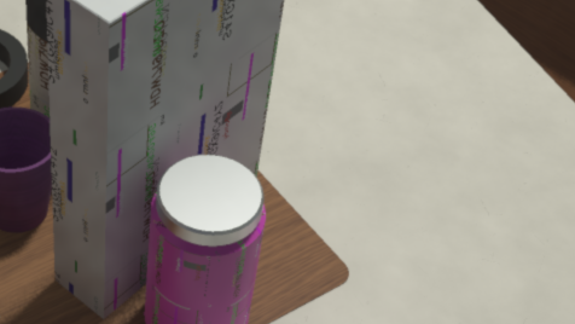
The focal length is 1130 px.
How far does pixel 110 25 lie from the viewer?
2.175 feet

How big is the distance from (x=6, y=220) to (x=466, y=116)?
0.45 m

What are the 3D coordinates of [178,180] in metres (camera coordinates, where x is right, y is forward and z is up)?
(-0.076, 0.782, -0.013)

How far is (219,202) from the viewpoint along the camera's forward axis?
0.77m

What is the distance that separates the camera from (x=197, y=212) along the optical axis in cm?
76.4

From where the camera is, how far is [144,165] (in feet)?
2.60

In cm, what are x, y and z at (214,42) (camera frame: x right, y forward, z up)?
(-5.1, 77.9, 8.2)

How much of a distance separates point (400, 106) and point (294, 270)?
23.4 centimetres

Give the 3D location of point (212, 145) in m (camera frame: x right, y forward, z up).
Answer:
(-0.058, 0.864, 0.012)

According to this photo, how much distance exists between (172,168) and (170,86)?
6.2 centimetres

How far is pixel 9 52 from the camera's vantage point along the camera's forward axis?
1035 mm

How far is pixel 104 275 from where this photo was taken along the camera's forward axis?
833mm

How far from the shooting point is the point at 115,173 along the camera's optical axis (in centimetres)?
76.4

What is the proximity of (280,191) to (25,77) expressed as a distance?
260 mm

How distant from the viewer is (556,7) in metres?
2.09

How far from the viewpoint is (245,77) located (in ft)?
2.78
